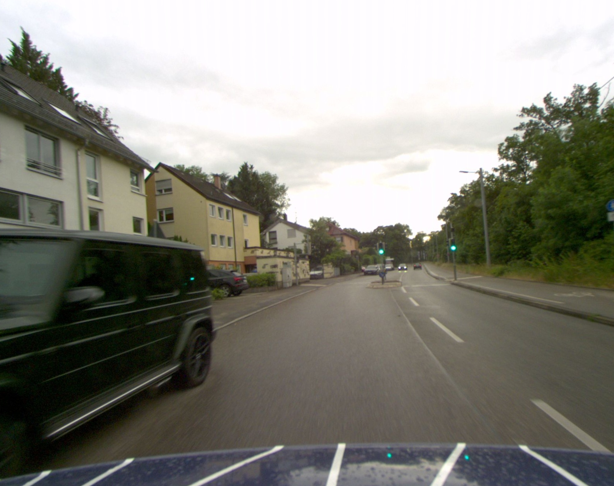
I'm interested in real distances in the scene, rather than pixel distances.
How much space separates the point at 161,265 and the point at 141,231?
19.5 metres

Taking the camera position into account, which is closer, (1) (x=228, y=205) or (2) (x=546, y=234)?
(2) (x=546, y=234)

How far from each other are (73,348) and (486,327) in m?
8.12

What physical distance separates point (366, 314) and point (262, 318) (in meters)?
3.45

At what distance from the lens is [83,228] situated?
1793cm

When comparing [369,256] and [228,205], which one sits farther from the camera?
[369,256]

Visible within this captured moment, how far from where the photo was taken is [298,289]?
82.2 ft

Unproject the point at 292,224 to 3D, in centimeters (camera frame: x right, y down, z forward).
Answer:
(-194, -280, 5783)

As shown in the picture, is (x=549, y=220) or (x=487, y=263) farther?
(x=487, y=263)

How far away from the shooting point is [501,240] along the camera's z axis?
1132 inches

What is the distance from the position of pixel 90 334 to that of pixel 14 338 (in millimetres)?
525

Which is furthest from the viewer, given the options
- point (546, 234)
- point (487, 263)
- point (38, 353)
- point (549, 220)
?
point (487, 263)

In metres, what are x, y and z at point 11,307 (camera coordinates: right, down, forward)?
(-2.32, 0.53, 3.05)

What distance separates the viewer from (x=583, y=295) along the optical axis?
11.1 metres

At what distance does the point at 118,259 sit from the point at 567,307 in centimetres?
1095

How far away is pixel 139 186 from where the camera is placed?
22.5 meters

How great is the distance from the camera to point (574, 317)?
8.01m

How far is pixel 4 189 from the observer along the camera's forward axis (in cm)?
1461

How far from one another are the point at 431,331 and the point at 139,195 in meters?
19.6

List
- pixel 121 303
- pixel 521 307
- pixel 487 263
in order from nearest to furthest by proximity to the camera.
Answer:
pixel 121 303 → pixel 521 307 → pixel 487 263

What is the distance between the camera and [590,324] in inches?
286

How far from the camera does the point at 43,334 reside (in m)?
2.72

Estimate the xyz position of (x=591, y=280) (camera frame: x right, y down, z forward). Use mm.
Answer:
(11231, 1451, 12737)
